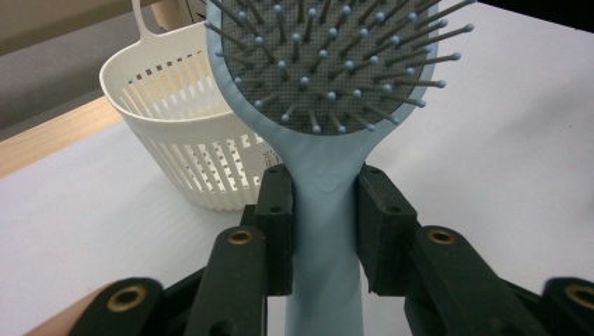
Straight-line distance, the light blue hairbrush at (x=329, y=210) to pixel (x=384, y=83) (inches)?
roughly 1.6 inches
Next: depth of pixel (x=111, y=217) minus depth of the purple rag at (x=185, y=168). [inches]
not found
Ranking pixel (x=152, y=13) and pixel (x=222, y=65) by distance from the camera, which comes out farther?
pixel (x=152, y=13)
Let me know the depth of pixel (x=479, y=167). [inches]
roughly 10.2 inches
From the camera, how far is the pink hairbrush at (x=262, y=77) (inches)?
can't see any pink hairbrush
